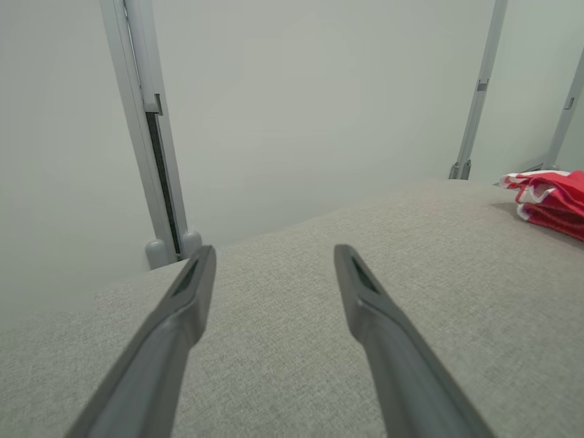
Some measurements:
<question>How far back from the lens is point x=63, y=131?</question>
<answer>approx. 43.7 cm</answer>
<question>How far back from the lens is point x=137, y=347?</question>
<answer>approx. 6.0 cm</answer>
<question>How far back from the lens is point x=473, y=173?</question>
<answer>approx. 114.8 cm</answer>
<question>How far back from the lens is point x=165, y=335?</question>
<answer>approx. 6.4 cm</answer>
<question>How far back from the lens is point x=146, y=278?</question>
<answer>approx. 28.6 cm</answer>
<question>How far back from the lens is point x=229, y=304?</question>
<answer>approx. 23.5 cm</answer>
